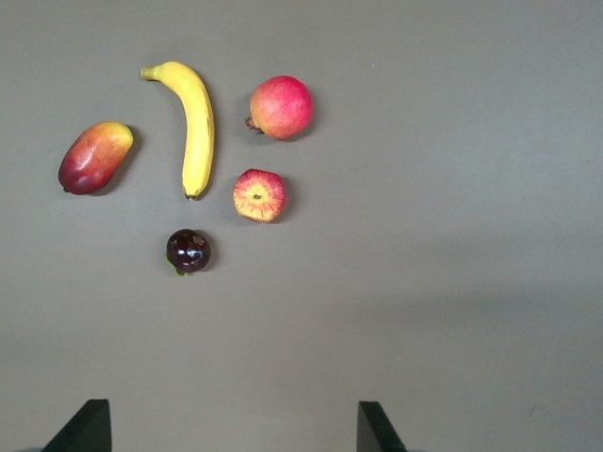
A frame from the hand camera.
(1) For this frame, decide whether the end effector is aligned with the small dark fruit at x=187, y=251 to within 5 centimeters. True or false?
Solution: false
